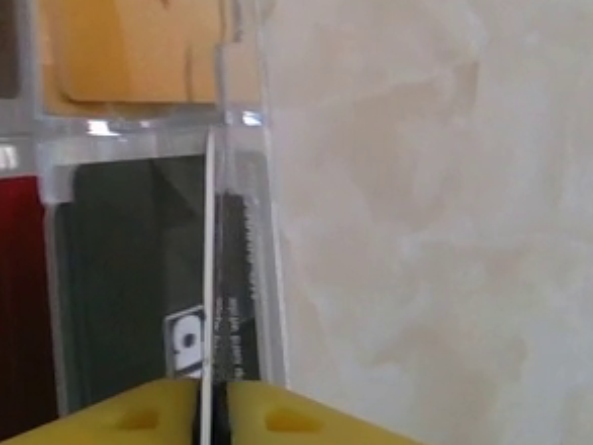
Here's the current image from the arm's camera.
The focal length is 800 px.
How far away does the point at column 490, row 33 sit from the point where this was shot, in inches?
About 6.4 in.
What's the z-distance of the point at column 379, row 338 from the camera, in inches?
The camera is 6.7 in from the point at column 379, row 338.
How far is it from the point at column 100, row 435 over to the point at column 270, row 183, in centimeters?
Close to 9.6 cm.
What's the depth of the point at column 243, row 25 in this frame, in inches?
It's 6.5 in away.
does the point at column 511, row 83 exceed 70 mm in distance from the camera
yes
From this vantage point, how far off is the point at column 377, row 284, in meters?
The depth is 0.169 m.
